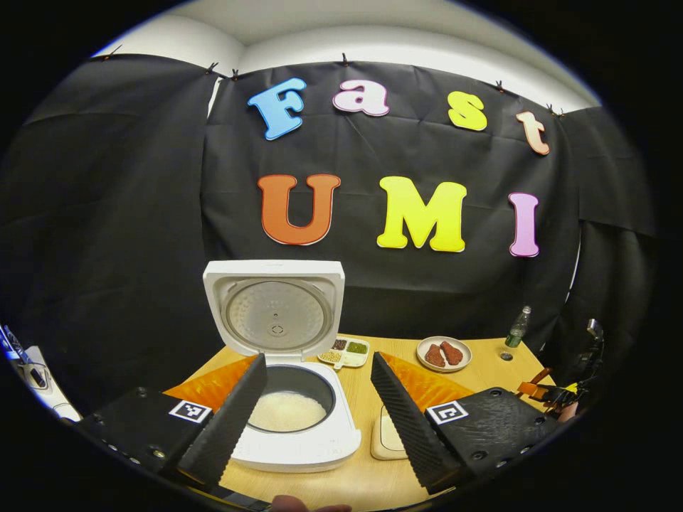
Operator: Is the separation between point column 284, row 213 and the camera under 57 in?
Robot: yes
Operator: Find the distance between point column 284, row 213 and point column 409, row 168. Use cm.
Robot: 50.4 cm
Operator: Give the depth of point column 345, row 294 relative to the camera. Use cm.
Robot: 83.9 cm
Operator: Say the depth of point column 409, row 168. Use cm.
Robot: 75.2 cm
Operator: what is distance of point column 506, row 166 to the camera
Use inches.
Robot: 24.8 in
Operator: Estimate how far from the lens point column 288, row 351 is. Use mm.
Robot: 413 mm
